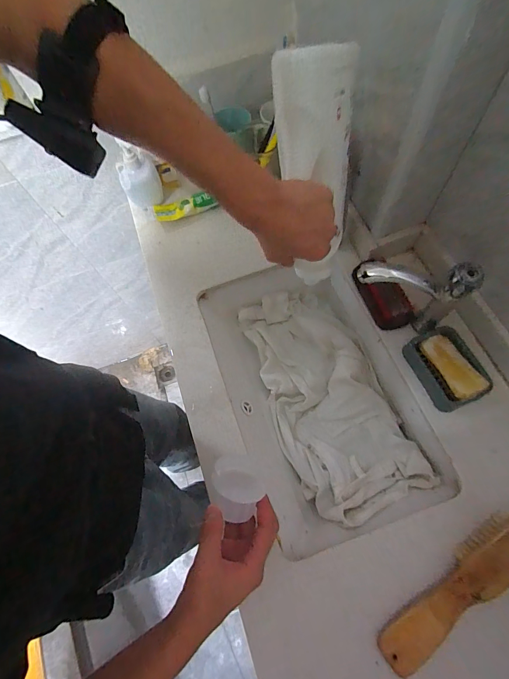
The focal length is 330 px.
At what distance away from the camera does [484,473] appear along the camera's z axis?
459 mm

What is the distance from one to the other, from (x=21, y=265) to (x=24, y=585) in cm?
77.3

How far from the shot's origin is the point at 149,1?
1.801ft

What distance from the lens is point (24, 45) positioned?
0.23 metres

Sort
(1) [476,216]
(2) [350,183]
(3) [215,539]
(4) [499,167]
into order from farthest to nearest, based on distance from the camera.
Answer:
(2) [350,183], (1) [476,216], (4) [499,167], (3) [215,539]

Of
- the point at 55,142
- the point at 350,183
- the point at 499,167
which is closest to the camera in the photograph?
the point at 55,142

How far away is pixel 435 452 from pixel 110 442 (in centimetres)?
47.9

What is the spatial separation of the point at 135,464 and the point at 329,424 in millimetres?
319

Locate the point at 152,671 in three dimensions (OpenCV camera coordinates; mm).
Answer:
(-89, 289, 290)

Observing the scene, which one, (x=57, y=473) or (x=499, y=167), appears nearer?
(x=57, y=473)

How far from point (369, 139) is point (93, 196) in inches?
22.97

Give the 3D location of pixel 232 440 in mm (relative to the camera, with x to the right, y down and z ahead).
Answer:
(-33, 151, 500)

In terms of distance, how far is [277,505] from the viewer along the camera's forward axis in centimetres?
49.0

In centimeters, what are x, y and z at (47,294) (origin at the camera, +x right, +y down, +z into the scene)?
(-58.9, -12.7, 94.8)

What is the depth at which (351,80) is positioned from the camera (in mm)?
343

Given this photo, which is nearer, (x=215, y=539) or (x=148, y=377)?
(x=215, y=539)

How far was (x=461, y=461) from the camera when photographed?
1.541 ft

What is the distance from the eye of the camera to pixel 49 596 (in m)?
0.31

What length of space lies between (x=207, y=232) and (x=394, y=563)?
24.40 inches

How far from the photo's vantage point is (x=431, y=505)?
0.46 meters

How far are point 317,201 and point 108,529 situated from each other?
435 mm

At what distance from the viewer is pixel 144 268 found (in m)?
0.98

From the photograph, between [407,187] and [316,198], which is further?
[407,187]
